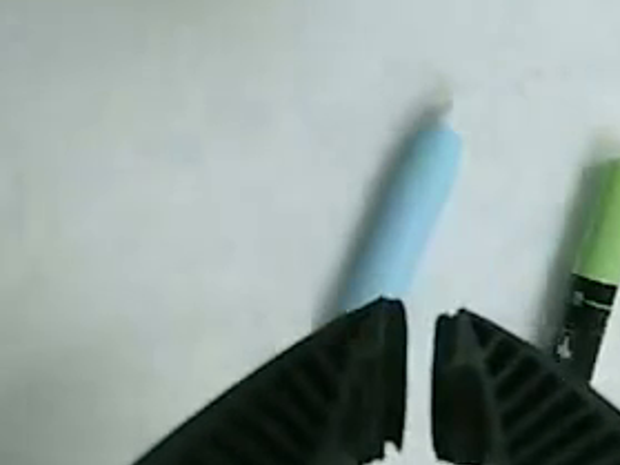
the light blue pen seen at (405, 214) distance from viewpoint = 20.5 centimeters
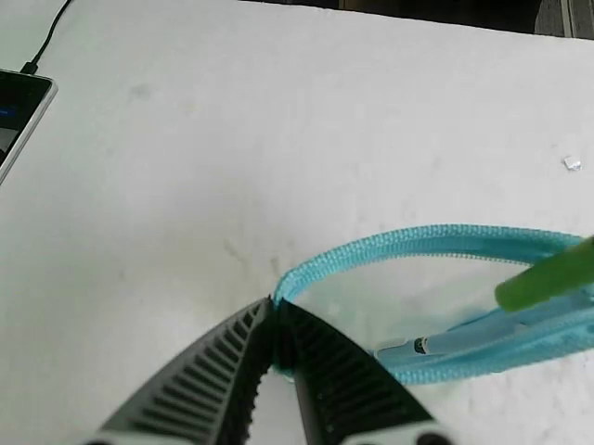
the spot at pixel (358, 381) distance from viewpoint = 9.2 centimeters
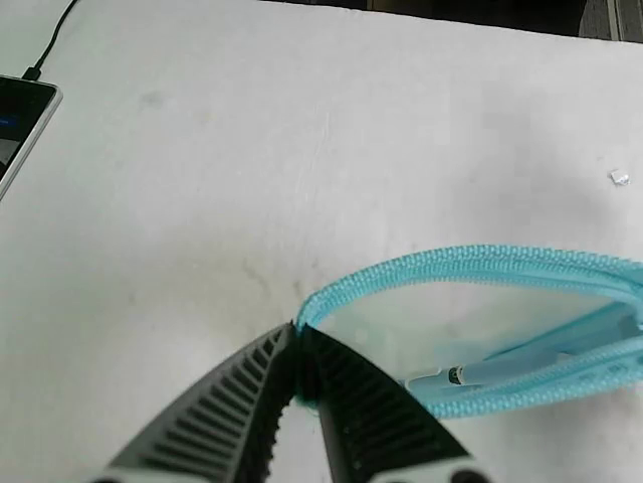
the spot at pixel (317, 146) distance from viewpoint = 31.3 centimeters
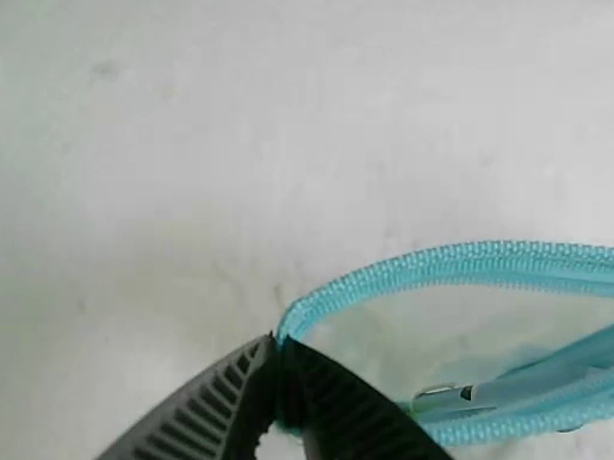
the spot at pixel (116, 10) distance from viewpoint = 32.0 centimeters
